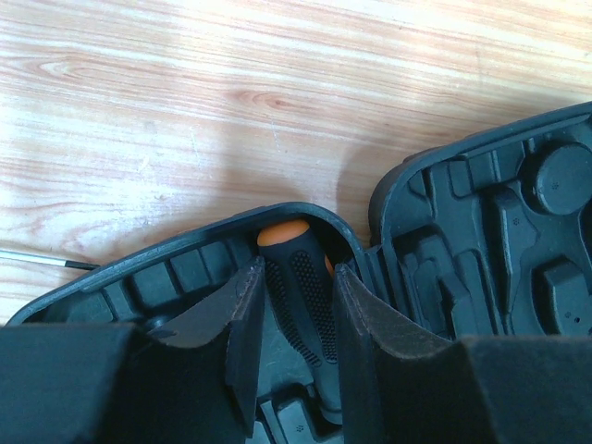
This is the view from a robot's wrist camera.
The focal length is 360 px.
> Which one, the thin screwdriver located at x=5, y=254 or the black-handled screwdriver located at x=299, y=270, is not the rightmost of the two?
the thin screwdriver
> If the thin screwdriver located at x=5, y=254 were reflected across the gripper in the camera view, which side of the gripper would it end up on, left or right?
right
